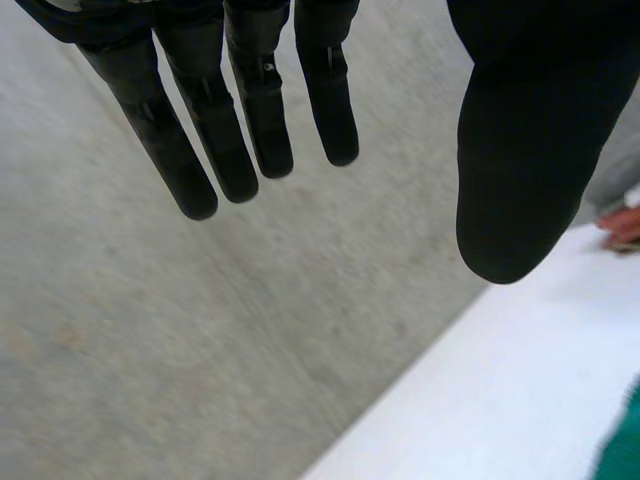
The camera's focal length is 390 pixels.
1. Which one is more in the foreground, pixel <118, 370> or pixel <425, 149>?
(A) pixel <118, 370> (B) pixel <425, 149>
A
2. Okay, how far behind the grey wall located at <151, 341> does pixel <326, 246> sit?
(A) 4.3 inches (B) 2.0 inches (C) 9.2 inches
A
3. How far into the scene is pixel <309, 376>, counting from the camera?
(A) 5.4 inches (B) 15.8 inches (C) 9.2 inches (D) 27.1 inches
D
4. depth from camera for pixel <104, 205>
(A) 16.7 inches (B) 37.6 inches (C) 25.0 inches (D) 11.1 inches
C
5. Guess how far pixel <320, 318> is from the lens.
(A) 19.8 inches (B) 27.9 inches (C) 10.0 inches (D) 14.1 inches
B
6. What is the depth value of pixel <312, 396>?
(A) 27.0 inches (B) 47.1 inches
A
